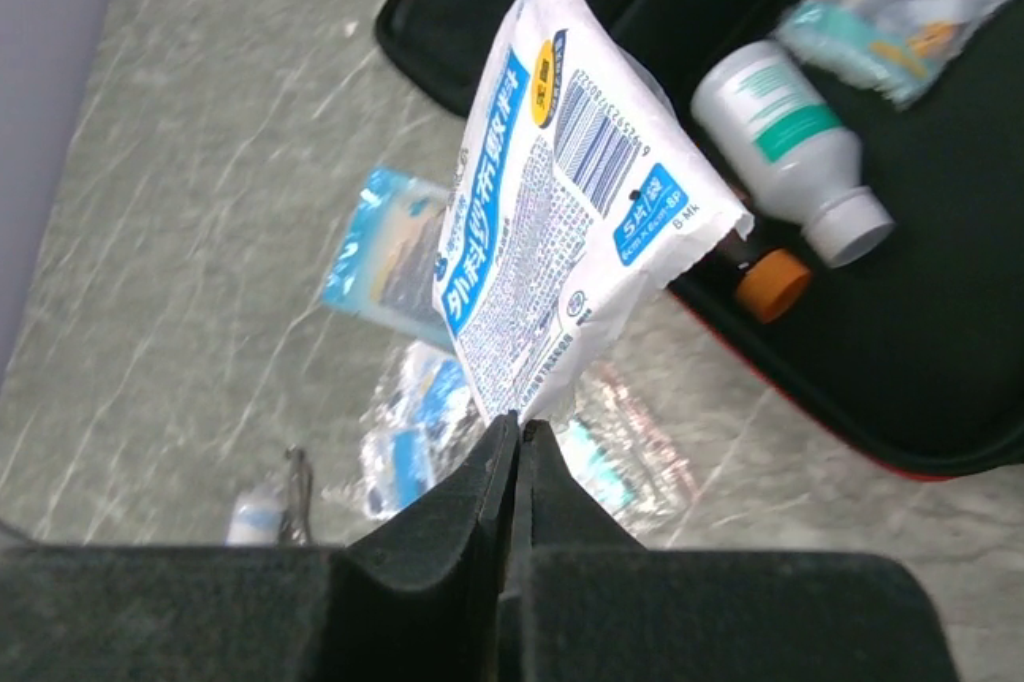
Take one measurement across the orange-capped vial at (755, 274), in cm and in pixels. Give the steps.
True size ≈ 2.6 cm
Edge pixels: (736, 297), (777, 249)
Size in the image = √((777 - 736)² + (297 - 249)²) = 63 px
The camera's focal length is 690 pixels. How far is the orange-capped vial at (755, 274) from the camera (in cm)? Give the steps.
Distance = focal length · true size / size in the image = 690 · 2.6 / 63 = 28.5 cm
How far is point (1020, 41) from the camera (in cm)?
28.7
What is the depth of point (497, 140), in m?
0.169
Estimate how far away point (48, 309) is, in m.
0.602
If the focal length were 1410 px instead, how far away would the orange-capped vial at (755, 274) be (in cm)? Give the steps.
Distance = focal length · true size / size in the image = 1410 · 2.6 / 63 = 58.2 cm
